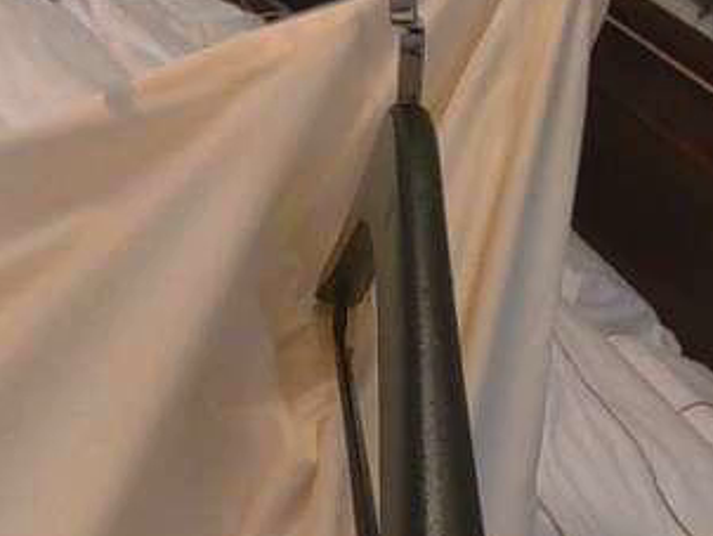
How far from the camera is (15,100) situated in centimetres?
83.4

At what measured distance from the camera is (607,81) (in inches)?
92.66

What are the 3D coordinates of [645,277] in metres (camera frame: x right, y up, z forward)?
(0.657, -0.024, 2.119)

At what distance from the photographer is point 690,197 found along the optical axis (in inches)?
82.71

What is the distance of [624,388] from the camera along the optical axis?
1156mm

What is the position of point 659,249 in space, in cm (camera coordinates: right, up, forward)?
(68.7, 4.0, 211.8)

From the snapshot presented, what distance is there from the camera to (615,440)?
98.4 centimetres

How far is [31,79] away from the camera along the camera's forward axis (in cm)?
88.6

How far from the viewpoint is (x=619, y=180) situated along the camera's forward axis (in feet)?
7.380

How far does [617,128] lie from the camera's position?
90.58 inches

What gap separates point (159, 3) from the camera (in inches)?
67.40

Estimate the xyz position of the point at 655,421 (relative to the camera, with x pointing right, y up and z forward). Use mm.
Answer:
(362, -186, 1108)
